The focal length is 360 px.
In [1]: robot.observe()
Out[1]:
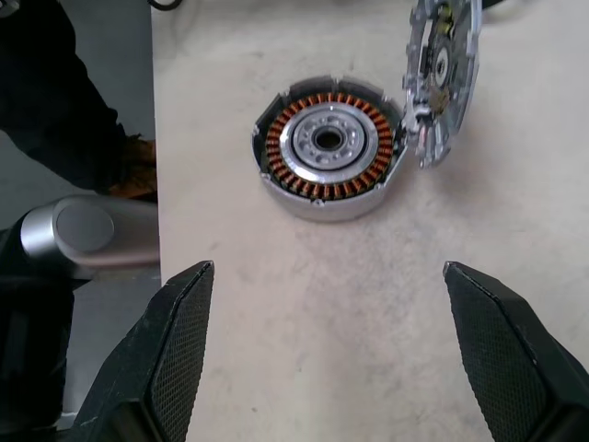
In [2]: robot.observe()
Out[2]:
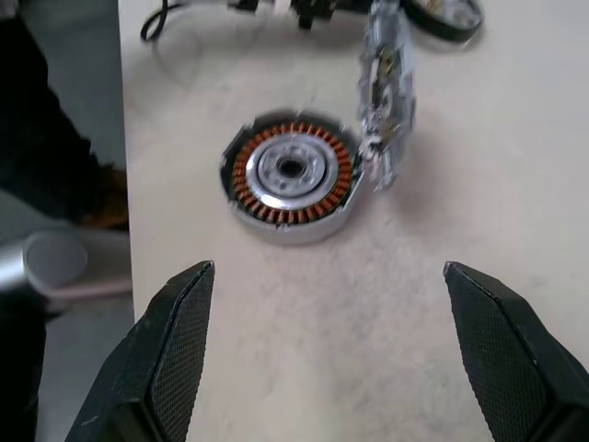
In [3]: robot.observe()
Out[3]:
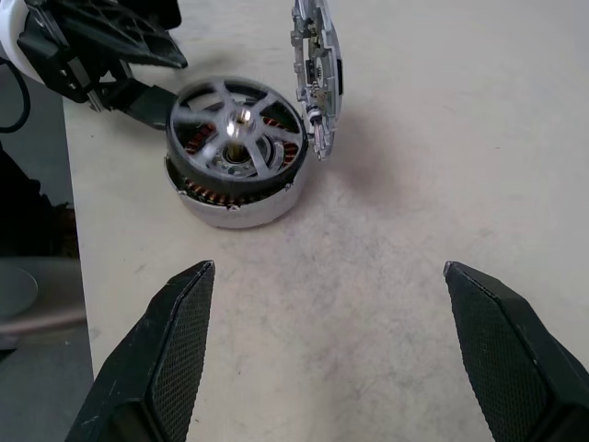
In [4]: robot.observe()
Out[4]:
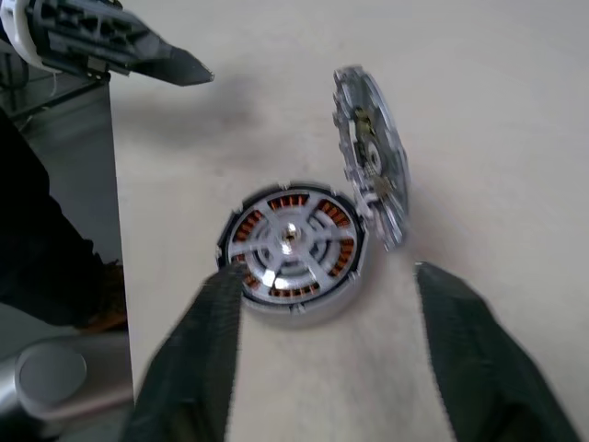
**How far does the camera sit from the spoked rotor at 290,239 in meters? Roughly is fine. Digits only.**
0.20

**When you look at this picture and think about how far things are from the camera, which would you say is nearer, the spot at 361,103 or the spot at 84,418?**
spot at 361,103

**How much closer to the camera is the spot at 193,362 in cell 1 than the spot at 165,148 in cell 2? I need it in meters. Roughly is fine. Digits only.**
0.18

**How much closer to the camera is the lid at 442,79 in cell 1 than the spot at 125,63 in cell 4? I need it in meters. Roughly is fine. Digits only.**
0.07

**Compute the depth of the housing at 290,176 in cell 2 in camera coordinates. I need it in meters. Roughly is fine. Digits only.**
0.22

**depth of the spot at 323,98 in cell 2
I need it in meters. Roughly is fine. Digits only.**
0.28

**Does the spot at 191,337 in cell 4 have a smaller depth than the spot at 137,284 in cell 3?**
yes

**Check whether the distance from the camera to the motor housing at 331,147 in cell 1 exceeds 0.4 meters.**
no

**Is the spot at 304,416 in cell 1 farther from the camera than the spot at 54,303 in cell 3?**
no

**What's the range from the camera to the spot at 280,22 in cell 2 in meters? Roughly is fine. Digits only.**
0.33

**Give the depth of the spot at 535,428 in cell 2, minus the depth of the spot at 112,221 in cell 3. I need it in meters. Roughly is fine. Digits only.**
-0.16

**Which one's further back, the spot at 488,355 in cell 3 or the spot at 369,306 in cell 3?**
spot at 369,306 in cell 3

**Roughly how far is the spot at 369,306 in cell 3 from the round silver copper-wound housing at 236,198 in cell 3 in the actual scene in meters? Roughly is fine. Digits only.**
0.09

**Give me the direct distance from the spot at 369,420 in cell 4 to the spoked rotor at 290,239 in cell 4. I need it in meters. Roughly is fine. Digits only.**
0.10

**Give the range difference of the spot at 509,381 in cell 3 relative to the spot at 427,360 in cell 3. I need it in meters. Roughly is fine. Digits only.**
-0.10

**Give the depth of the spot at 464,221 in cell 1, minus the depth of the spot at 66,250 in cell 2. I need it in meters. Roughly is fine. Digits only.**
-0.17

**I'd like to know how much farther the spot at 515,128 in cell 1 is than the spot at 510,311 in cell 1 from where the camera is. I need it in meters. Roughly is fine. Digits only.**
0.15

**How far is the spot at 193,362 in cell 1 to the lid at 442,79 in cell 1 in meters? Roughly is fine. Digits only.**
0.15

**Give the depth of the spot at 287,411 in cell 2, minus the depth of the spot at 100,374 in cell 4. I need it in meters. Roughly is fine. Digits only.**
-0.19

